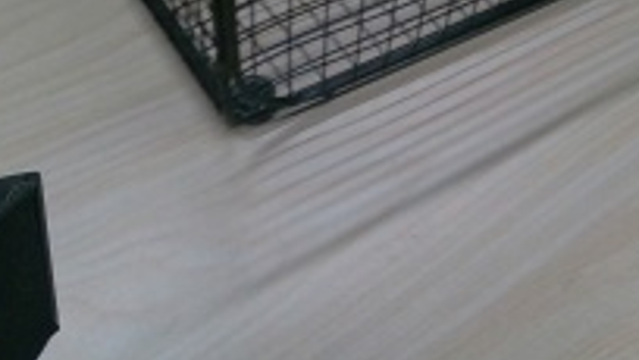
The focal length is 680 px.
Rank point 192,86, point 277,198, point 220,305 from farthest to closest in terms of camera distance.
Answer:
point 192,86 → point 277,198 → point 220,305

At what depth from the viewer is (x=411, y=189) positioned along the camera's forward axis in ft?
0.73

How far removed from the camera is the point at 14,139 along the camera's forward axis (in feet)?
0.76

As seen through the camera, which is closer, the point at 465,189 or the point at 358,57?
the point at 465,189

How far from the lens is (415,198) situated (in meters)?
0.22

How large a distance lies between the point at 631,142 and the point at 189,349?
16.3cm

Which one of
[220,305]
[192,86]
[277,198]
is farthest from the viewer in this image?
[192,86]

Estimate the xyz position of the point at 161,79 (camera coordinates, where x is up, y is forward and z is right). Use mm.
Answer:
(37, 247, -58)

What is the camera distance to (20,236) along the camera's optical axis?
7.8cm

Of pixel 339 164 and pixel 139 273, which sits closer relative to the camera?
pixel 139 273

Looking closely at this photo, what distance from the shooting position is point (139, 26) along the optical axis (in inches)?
10.35

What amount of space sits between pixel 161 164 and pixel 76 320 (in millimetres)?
58

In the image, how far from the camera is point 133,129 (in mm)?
234

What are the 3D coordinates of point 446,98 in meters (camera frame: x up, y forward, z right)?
(0.030, 0.245, 0.046)

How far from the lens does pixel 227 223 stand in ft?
0.70

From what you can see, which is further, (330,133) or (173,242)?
(330,133)

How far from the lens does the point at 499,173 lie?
22.6cm

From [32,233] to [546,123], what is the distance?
0.20 metres

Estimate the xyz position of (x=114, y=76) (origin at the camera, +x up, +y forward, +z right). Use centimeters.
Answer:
(3.8, 24.8, -7.5)

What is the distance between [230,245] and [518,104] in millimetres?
115

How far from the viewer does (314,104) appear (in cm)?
24.1

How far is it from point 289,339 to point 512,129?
0.355 feet

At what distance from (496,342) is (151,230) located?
10.8 centimetres
